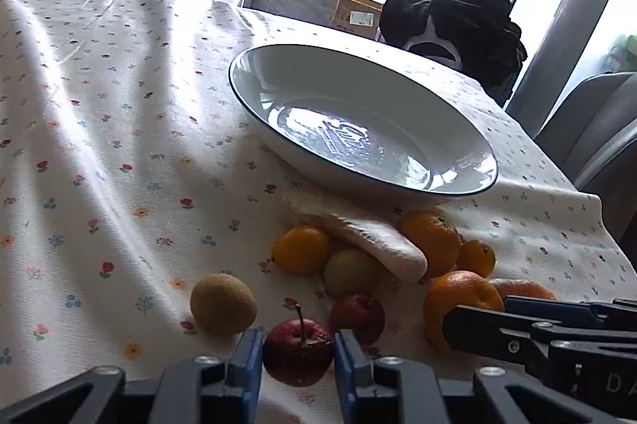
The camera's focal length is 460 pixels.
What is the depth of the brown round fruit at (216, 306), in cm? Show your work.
Physical size ≈ 2.7 cm
Endpoints: (191, 315), (254, 294)
Size in the image = √((254 − 191)² + (315 − 294)²) = 66 px
Depth = focal length × physical size ÷ size in the image = 460 × 2.7 ÷ 66 = 18.8 cm
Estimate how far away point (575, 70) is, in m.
1.182
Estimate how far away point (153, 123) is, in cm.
28.7
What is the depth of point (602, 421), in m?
0.063
